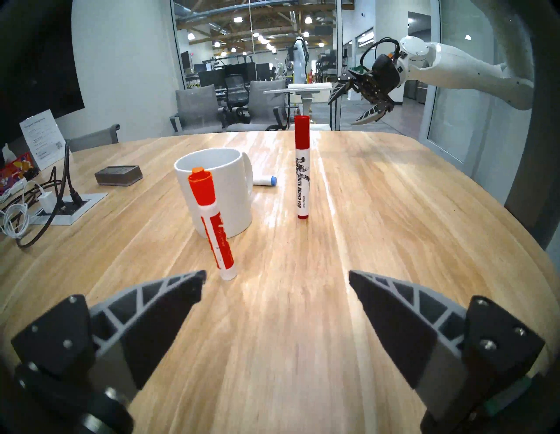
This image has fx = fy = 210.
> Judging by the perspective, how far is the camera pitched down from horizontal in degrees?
35°
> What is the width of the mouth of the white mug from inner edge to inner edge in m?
0.08 metres
